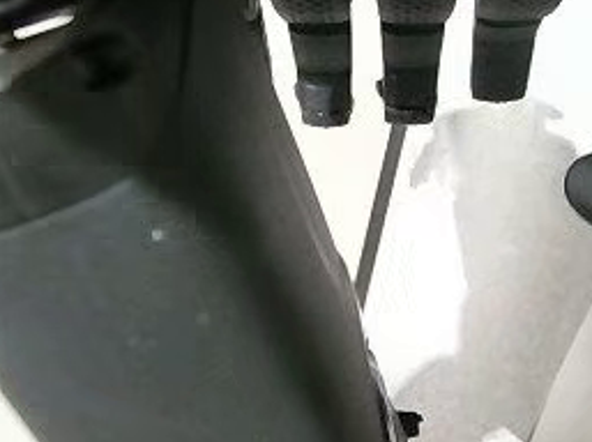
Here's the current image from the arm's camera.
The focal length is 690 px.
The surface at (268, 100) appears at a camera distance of 0.066 m.
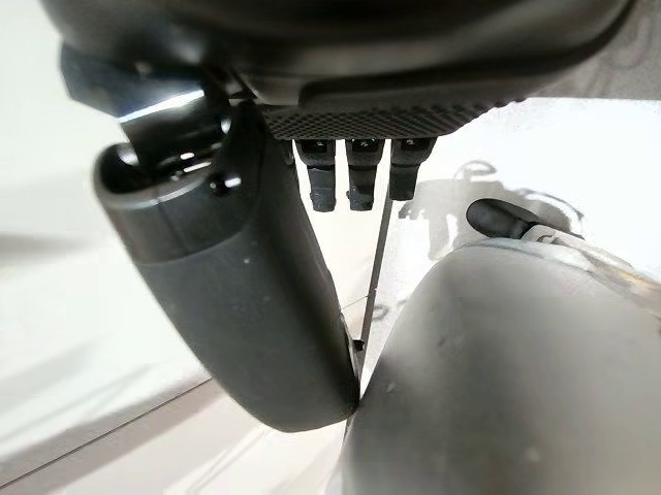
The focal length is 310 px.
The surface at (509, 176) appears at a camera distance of 0.622 m.
